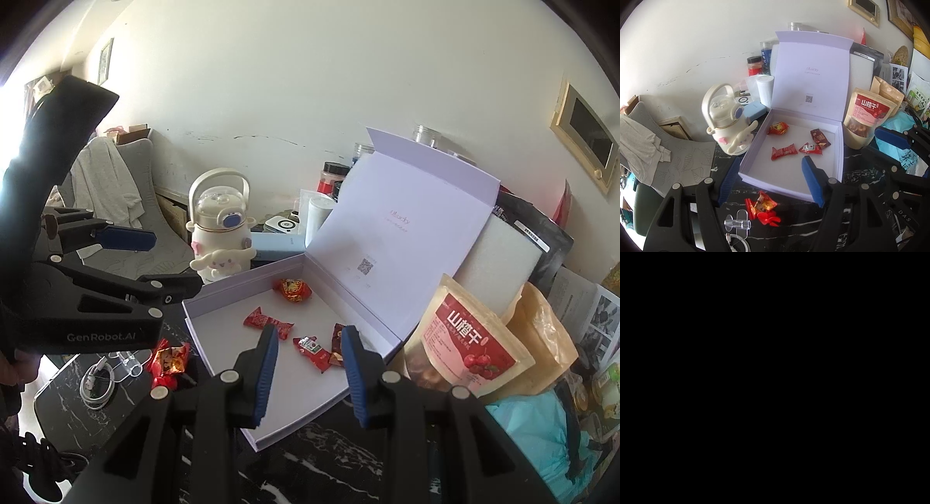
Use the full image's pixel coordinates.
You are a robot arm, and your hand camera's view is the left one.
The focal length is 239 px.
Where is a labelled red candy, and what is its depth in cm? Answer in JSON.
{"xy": [312, 351], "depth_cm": 30.9}
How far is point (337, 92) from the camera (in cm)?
45.0
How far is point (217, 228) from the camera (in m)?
0.32
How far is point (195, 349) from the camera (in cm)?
29.8
